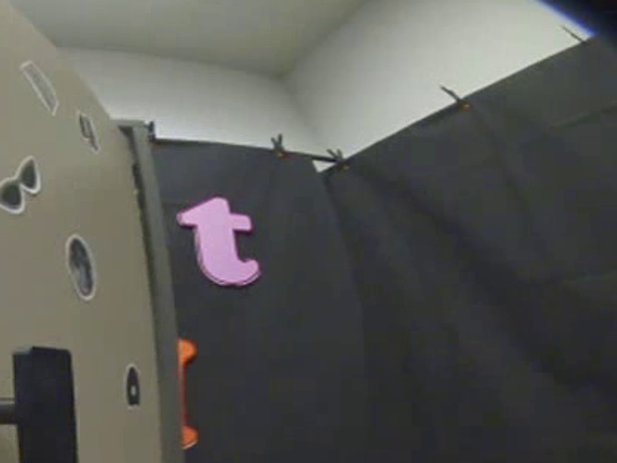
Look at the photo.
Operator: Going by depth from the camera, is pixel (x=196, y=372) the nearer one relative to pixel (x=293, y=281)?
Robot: Yes.
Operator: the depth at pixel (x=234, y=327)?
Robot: 1.052 meters.
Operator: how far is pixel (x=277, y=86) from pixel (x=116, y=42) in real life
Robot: 0.908 meters.
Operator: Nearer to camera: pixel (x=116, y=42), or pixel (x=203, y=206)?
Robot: Pixel (x=203, y=206).
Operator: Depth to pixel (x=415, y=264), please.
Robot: 1.164 meters.
